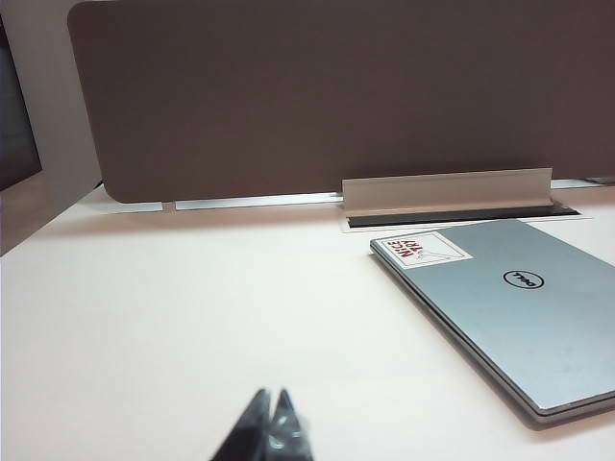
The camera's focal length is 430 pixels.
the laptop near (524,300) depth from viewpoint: 17.2 inches.
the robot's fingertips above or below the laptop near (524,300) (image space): Below.
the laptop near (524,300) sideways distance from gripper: 8.5 inches to the right.
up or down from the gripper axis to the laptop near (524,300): Down.
